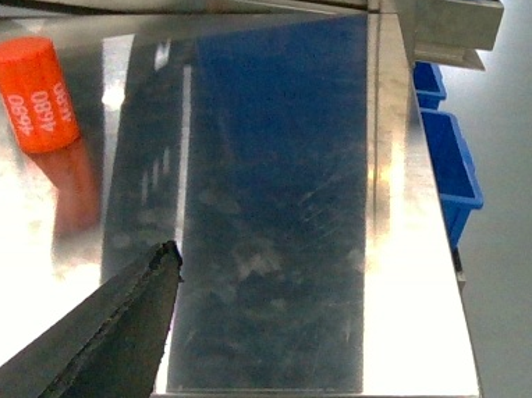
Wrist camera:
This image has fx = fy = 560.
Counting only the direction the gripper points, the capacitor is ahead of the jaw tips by 30.2 centimeters.
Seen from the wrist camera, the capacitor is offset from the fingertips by 25.7 centimeters to the left.
